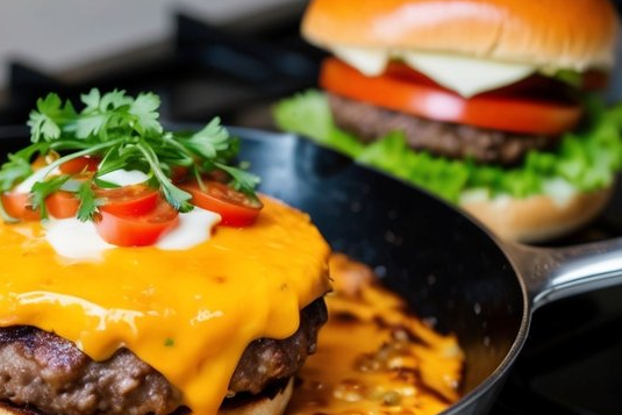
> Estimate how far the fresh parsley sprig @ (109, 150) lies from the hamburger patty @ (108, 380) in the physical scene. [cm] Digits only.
7.7
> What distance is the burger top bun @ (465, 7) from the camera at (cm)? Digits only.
91.5
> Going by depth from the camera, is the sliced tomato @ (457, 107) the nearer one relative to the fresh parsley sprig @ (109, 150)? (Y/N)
N
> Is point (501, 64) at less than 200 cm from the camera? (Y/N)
Y
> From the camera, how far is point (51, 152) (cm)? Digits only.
76.5
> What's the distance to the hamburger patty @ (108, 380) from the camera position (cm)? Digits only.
70.0
